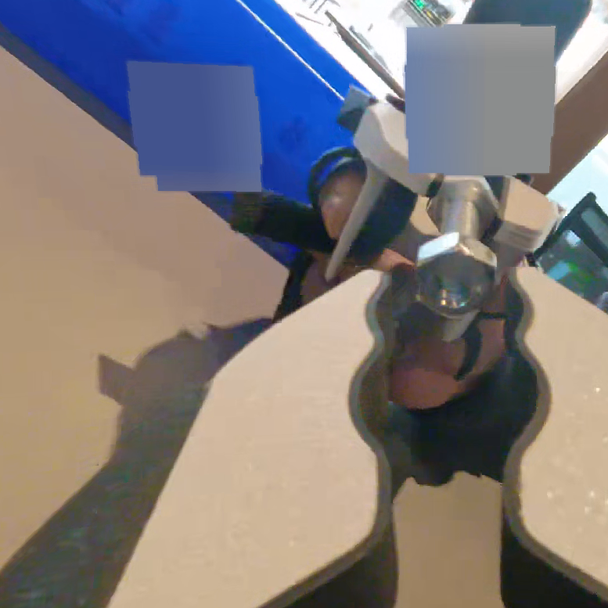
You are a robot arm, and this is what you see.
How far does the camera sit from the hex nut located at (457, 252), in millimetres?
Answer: approximately 130 mm
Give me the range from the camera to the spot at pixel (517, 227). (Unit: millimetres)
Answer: approximately 160 mm
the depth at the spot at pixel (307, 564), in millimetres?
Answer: approximately 68 mm
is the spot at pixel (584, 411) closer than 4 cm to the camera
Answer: no
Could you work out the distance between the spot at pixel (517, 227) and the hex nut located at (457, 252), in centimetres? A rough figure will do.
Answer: approximately 4 cm
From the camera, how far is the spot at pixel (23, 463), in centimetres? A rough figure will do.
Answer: approximately 19 cm
